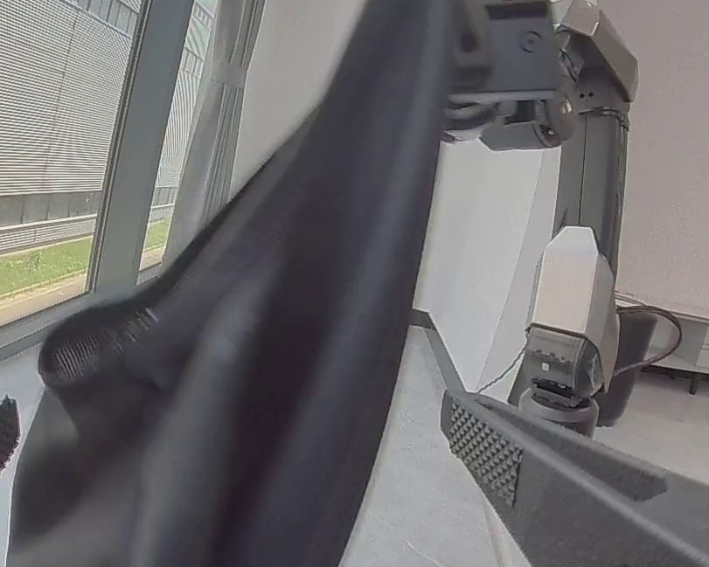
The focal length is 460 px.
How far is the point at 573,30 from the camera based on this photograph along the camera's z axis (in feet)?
1.181

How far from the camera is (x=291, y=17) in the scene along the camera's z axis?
175.2cm

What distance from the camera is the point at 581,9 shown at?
35.9 centimetres

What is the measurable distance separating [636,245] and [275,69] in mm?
2087

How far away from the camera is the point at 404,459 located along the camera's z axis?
50.98 inches

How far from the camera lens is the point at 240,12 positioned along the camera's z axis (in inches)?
58.97

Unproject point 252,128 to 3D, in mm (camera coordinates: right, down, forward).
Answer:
(-417, -649, 1826)

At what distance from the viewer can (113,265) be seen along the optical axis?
51.38 inches

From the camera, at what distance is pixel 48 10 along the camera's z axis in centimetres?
77.5

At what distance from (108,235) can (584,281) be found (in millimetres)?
1276

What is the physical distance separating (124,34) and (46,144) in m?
0.461

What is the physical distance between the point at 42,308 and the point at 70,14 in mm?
794

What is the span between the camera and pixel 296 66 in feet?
5.880

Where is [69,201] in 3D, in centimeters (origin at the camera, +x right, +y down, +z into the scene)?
(-78.6, -20.5, 109.5)

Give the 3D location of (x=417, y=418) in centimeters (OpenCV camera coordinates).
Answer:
(20.8, 43.2, 151.4)

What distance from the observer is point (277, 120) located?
5.994 ft
